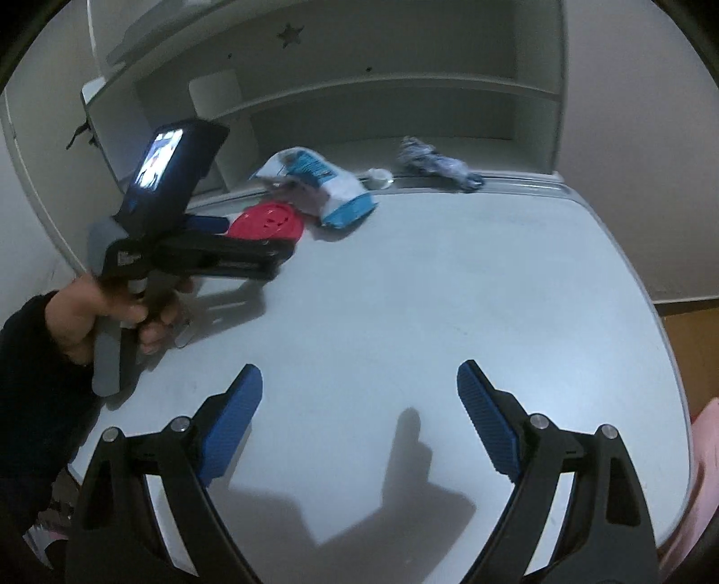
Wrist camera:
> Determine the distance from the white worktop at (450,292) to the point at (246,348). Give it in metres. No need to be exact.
around 0.16 metres
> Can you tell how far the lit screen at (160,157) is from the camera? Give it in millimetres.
around 124 millimetres
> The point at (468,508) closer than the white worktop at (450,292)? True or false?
true
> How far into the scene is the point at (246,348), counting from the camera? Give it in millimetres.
around 190 millimetres
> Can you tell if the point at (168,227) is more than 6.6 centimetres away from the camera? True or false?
true
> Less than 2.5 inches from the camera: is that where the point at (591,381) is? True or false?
false
